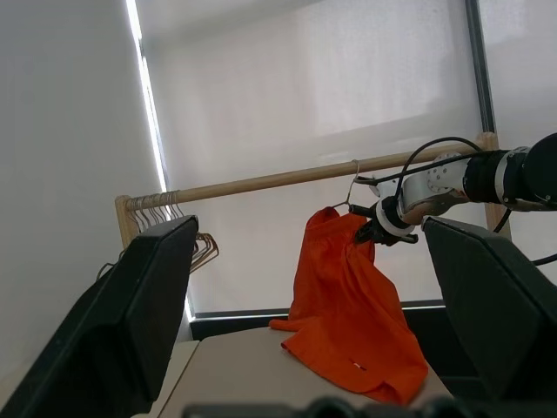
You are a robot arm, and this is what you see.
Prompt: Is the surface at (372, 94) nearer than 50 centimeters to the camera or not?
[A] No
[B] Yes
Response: A

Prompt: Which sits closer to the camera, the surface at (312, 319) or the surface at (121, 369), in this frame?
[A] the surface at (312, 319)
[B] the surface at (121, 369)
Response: B

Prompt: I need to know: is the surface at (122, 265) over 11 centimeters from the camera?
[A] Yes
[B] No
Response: B

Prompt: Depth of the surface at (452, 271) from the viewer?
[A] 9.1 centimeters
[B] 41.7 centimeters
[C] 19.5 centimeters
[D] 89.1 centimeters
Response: A

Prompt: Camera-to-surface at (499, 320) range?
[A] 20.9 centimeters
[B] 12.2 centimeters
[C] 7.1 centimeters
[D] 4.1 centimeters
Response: C

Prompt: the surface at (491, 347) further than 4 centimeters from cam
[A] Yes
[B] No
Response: A

